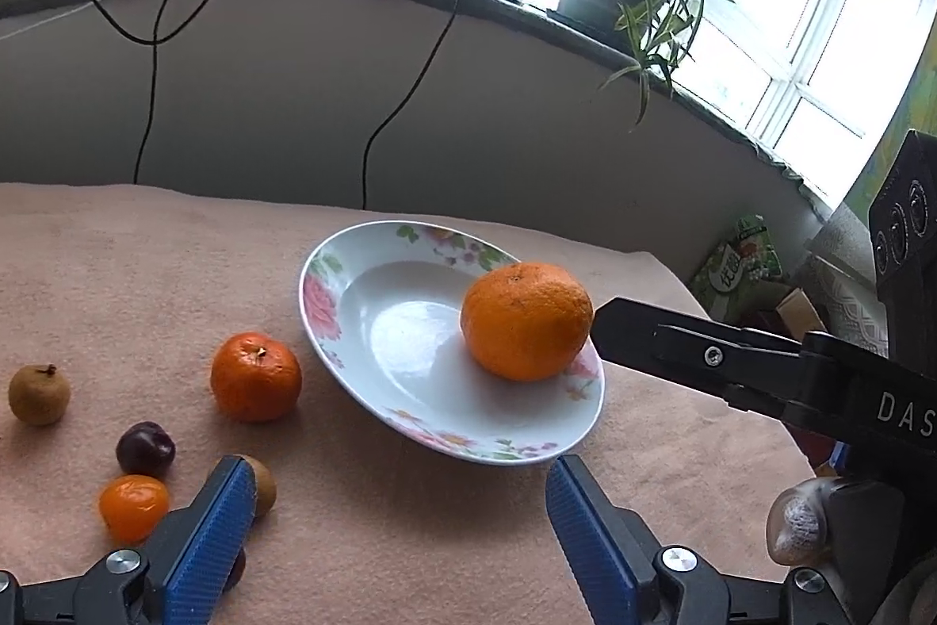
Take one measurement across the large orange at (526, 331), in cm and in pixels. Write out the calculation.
Physical size ≈ 6.5 cm
Edge pixels: (526, 262), (526, 381)
Apparent size = 381 − 262 = 119 px
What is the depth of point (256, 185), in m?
0.474
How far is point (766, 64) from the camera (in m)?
1.317
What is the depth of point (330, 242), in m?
0.277
